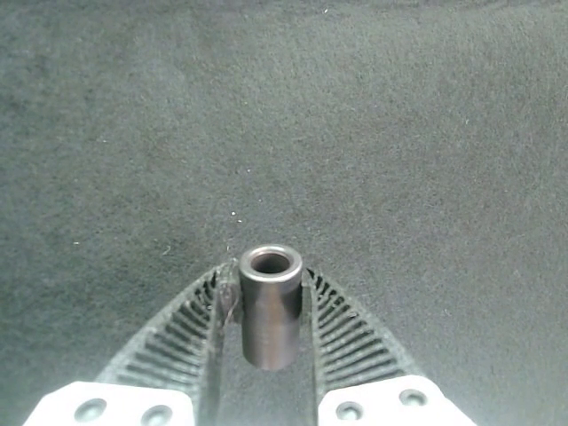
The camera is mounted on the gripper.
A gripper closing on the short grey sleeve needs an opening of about 2 cm.
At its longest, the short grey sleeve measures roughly 4 cm.
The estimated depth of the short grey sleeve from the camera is 12 cm.
